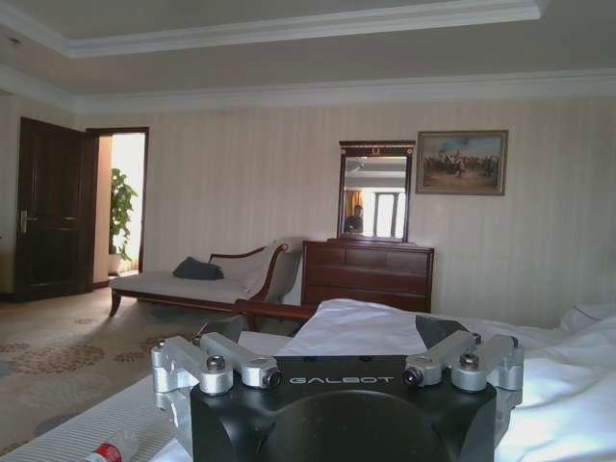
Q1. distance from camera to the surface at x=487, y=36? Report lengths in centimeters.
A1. That's 275.7 cm.

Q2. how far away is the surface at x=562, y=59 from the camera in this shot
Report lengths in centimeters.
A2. Approximately 305.6 cm.

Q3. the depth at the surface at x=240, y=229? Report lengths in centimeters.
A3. The depth is 411.1 cm.

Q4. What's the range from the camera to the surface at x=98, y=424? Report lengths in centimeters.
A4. Depth: 99.5 cm.

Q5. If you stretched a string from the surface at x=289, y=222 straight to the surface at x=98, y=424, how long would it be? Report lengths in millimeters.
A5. Roughly 3061 mm in a straight line.

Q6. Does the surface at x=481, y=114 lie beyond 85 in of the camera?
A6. yes

